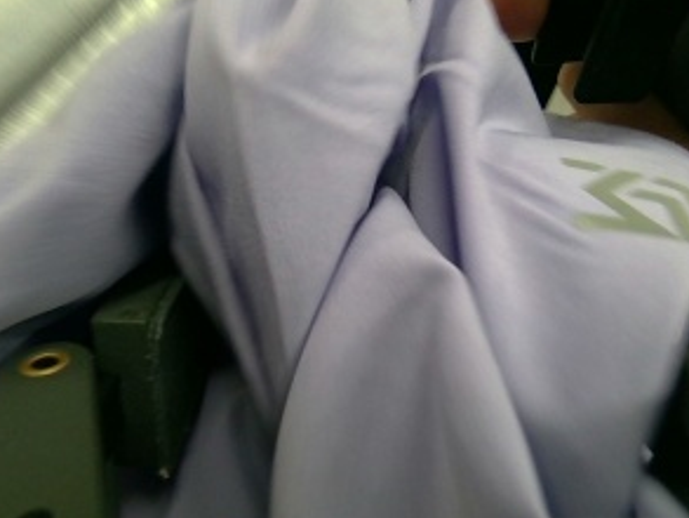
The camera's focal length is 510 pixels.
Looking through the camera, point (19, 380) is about 6.6 cm away.
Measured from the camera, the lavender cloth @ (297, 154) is 6.7 cm away.
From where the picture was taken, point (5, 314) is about 7.1 cm away.
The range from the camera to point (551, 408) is 6.4 cm.
